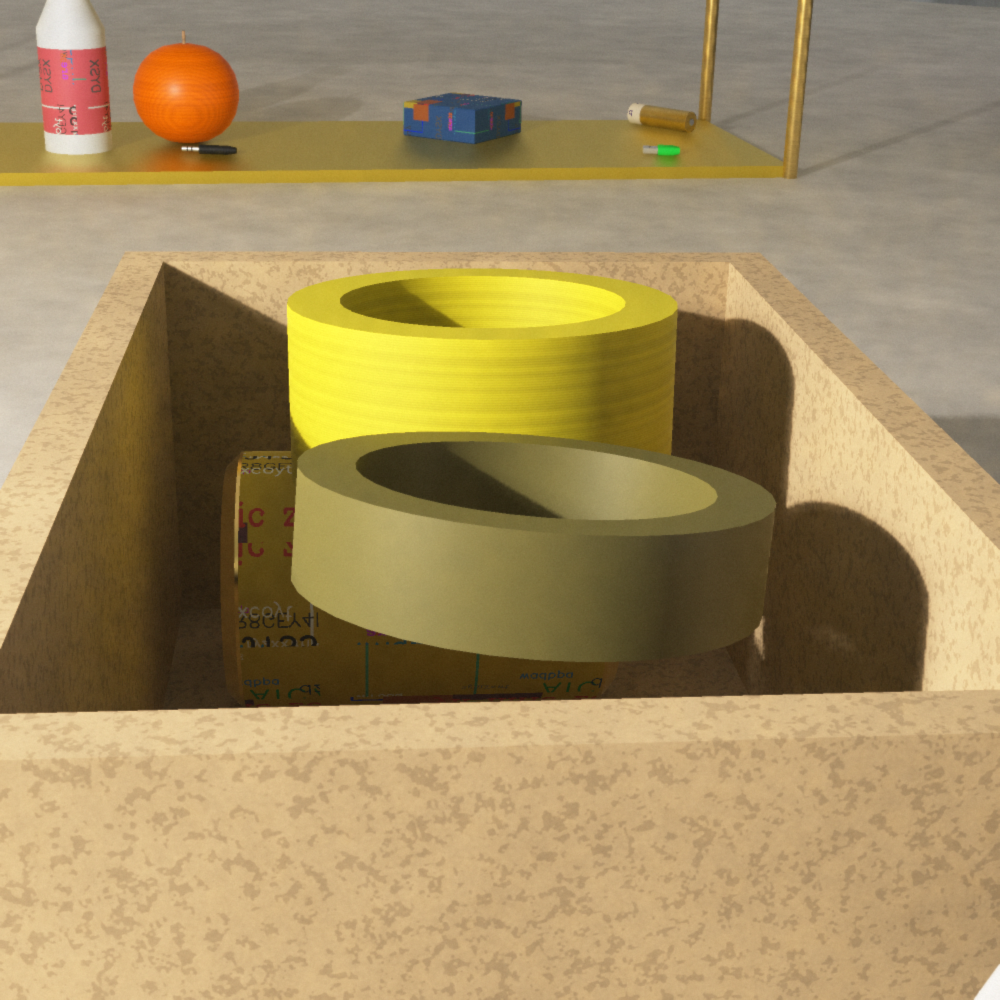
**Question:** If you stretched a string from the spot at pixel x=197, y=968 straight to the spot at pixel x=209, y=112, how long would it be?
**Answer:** 112 centimeters

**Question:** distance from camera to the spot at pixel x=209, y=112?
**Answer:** 127 centimeters

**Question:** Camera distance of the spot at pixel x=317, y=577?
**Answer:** 31 centimeters

